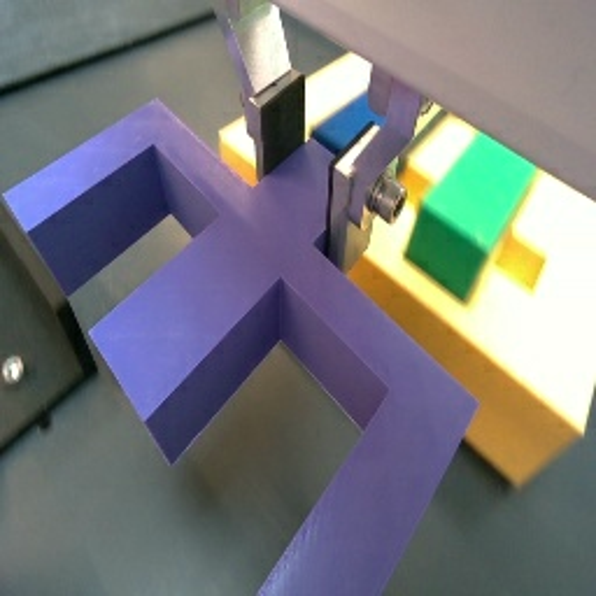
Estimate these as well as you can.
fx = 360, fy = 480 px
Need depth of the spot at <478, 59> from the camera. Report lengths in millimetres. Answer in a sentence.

The camera is separated from the spot at <478, 59> by 61 millimetres.

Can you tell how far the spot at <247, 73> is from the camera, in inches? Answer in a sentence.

Relative to the camera, the spot at <247, 73> sits at a depth of 5.2 inches.

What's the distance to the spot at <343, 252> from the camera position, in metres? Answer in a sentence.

The distance from the camera to the spot at <343, 252> is 0.141 metres.

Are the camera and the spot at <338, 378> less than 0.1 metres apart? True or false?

False.

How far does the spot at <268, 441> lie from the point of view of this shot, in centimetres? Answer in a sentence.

The spot at <268, 441> has a depth from the camera of 19.7 centimetres.

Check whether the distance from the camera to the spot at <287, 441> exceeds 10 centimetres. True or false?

True.

